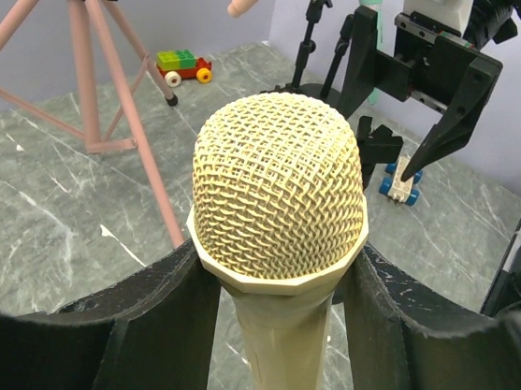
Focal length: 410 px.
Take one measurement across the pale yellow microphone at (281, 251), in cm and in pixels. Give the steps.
Actual size ≈ 4.2 cm
Edges: (197, 251), (359, 251)
Size in the image = 359 - 197 = 162 px
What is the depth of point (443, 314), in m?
0.07
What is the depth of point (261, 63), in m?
0.91
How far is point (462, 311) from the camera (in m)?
0.08
